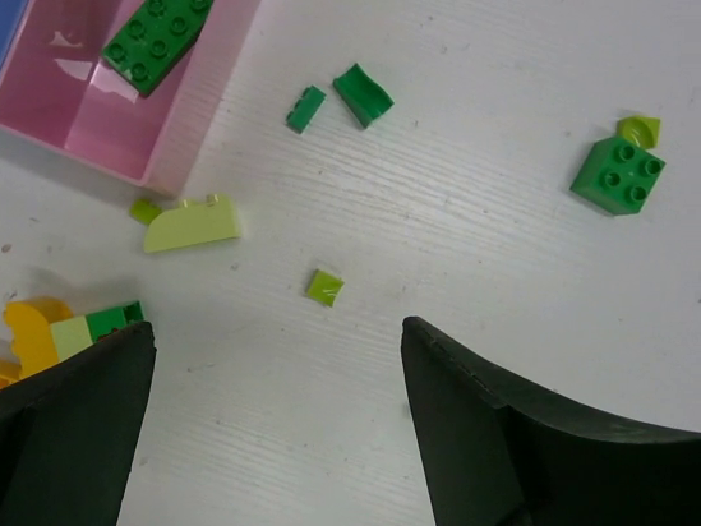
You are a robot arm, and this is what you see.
Compared with the left side of the image, does the right side show more or less of the pink bin at <58, 95>? -> less
If the camera turned away from the dark green brick at <617, 178> by mistake, from which edge of the view would the dark green brick at <617, 178> leave, left or right? -> right
